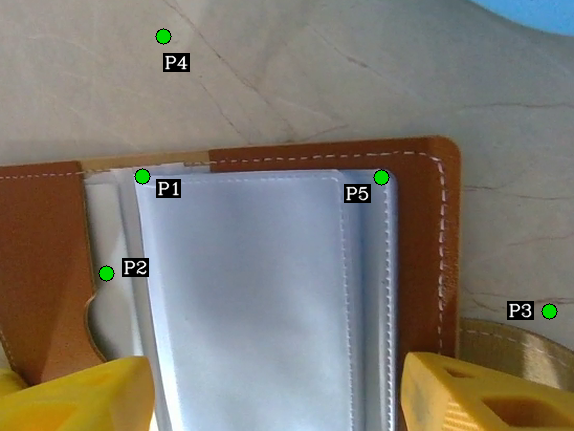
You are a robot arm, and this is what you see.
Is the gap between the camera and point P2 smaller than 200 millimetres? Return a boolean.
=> true
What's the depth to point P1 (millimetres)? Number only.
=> 108
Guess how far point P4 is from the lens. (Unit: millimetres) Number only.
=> 107
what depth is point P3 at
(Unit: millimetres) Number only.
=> 90
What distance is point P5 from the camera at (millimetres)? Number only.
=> 86
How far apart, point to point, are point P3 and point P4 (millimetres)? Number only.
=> 113
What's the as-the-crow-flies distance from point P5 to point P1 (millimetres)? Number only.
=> 62
